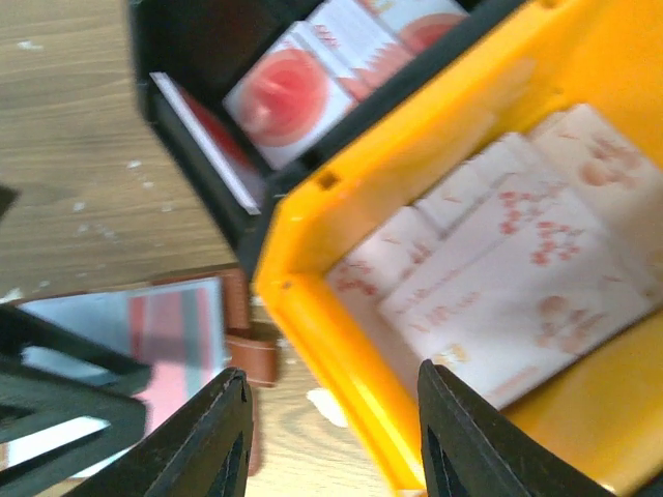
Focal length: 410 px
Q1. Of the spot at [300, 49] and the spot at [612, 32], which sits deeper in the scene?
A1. The spot at [300, 49], by depth.

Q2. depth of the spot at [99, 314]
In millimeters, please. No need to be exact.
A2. Roughly 228 mm from the viewpoint.

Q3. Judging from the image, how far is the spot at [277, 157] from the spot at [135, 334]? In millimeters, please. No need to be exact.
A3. Approximately 124 mm.

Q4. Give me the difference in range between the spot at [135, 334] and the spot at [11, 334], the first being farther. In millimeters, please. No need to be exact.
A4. The spot at [135, 334] is farther by 29 mm.

